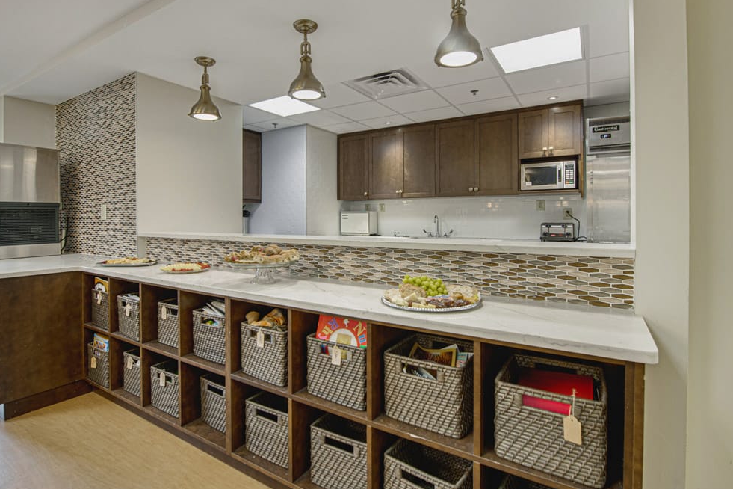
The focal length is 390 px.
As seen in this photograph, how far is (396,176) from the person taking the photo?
4968 millimetres

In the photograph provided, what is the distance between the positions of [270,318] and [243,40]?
177 centimetres

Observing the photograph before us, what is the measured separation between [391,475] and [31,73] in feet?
12.9

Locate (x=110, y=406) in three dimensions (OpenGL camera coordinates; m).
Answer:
(-1.68, -1.06, -2.54)

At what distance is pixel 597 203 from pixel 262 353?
347cm

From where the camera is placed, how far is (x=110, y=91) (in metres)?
3.14

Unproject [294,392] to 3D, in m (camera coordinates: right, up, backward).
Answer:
(-0.32, -0.63, -1.71)

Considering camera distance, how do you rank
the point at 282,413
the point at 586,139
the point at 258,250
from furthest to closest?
the point at 586,139 → the point at 258,250 → the point at 282,413

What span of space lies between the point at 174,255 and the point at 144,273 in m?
0.59

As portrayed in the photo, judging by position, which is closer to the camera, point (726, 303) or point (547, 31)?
point (726, 303)

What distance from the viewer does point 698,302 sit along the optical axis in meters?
1.35

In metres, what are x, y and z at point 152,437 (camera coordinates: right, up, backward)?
(-1.20, -1.08, -2.19)

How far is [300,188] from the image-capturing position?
4.85m

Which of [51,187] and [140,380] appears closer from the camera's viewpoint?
[140,380]

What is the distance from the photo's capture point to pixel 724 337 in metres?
1.32

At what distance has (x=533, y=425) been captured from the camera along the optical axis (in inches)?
48.1

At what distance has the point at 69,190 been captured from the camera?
368cm

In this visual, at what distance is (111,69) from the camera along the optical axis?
2.87 metres

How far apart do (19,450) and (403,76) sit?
11.3 feet

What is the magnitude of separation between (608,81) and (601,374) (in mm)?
2945

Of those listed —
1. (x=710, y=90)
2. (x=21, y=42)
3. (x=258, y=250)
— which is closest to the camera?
(x=710, y=90)

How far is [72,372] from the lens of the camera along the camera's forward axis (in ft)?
8.71

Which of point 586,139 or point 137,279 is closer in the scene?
point 137,279
